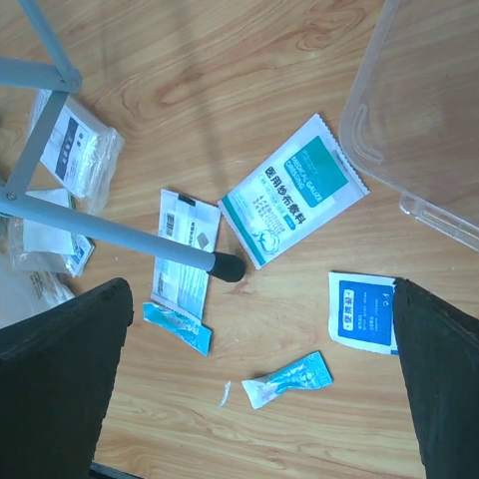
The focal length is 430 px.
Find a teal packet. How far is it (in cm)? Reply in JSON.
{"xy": [305, 374], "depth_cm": 30.8}
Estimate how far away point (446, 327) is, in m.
0.098
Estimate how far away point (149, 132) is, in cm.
34.9
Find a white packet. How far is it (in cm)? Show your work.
Pixel: (303, 185)
Opposite edges: (266, 160), (314, 230)
Size in pixels = √((314 - 266)² + (230 - 160)²) = 85 px
Actual size ≈ 5.8 cm
Distance = focal length · actual size / size in pixels = 430 · 5.8 / 85 = 29.3 cm
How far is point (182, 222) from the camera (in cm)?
34.4
